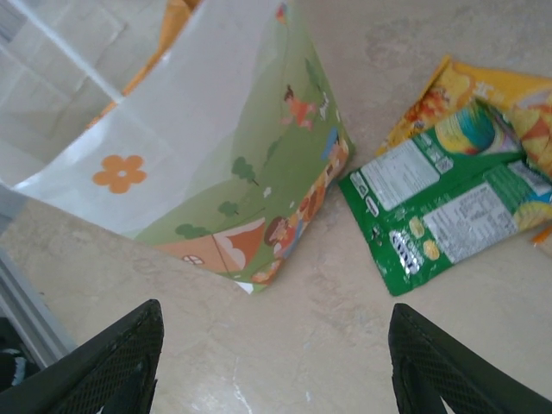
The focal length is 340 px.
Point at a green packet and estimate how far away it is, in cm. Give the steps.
Pixel: (454, 190)
Edge pixels: (417, 135), (477, 252)
Size in the image = √((477 − 417)² + (252 − 135)²) = 131 px
Actual size ≈ 12.4 cm
Distance from the camera = focal length × actual size / size in the image = 340 × 12.4 / 131 = 32.2 cm
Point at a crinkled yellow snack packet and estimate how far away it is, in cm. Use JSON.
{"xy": [522, 95], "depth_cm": 31.9}
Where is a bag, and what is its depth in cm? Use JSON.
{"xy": [211, 166], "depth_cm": 20.5}
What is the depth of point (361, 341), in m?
0.315
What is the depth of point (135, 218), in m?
0.201
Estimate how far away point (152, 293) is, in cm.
43.1
